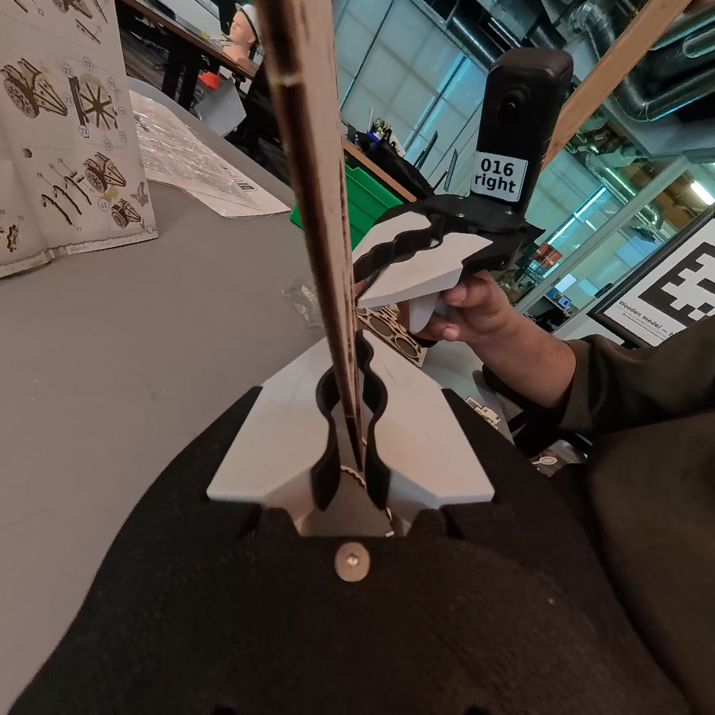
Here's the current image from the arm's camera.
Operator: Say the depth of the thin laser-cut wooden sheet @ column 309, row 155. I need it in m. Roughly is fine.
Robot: 0.05 m.
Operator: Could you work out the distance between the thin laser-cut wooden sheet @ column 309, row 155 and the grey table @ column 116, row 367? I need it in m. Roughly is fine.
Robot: 0.17 m.
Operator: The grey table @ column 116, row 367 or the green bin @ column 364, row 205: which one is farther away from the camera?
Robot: The green bin.
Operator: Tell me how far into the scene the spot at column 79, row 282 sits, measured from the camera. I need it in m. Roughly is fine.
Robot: 0.18 m.
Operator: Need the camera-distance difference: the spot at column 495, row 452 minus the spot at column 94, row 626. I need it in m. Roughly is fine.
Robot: 0.03 m.
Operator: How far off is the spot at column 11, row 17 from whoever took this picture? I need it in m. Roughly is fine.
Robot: 0.14 m.
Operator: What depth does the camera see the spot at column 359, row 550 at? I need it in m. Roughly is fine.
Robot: 0.05 m.
